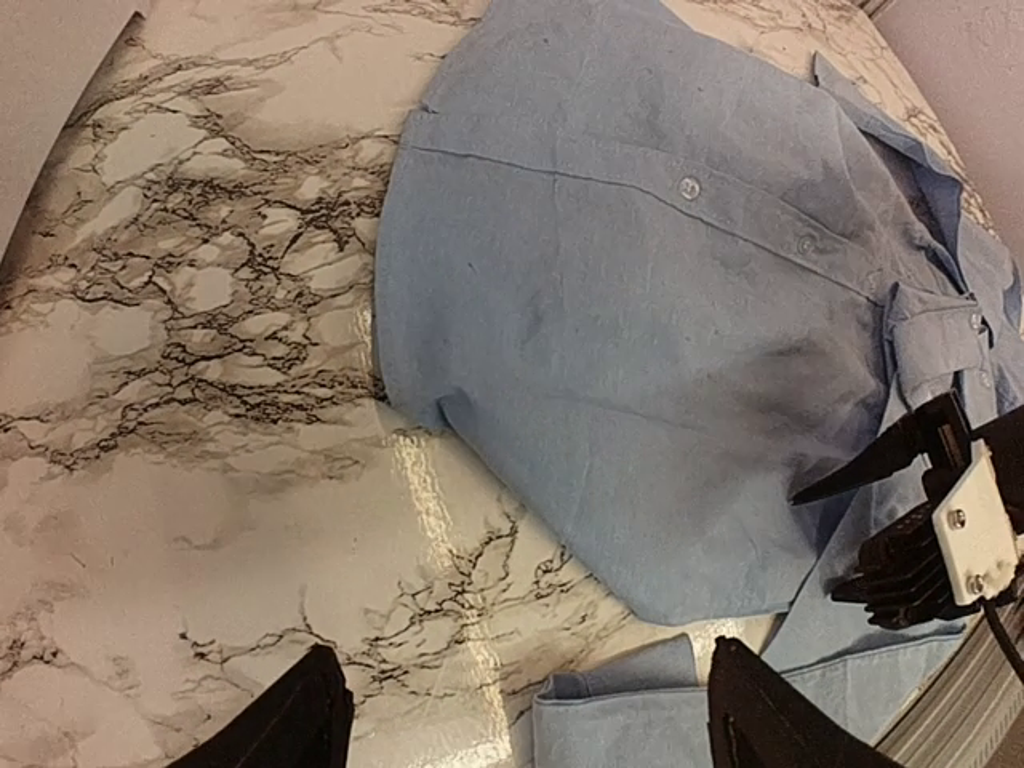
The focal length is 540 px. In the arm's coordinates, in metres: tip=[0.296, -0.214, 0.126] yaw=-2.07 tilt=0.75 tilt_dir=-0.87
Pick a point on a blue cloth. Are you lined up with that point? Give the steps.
Blue cloth: pixel (677, 271)
Where the gripper would land if lowered vertically: (434, 602)
Offset right in the picture ≈ 0.114 m
Offset up in the picture ≈ 0.152 m
Picture right, in the arm's axes = (cos(yaw), sin(yaw)) = (cos(-2.07), sin(-2.07)) = (-0.479, -0.878)
Picture up, in the arm's axes = (-sin(yaw), cos(yaw)) = (0.878, -0.479)
Move = offset right · picture right + offset up · picture up = 0.114 · (-0.479, -0.878) + 0.152 · (0.878, -0.479) = (0.079, -0.173) m
Target = tip + move = (0.296, -0.214) + (0.079, -0.173) = (0.375, -0.387) m
Distance to move = √(0.079² + (-0.173)²) = 0.190 m
Lined up (within 0.02 m)? 0.190 ≥ 0.02, so no
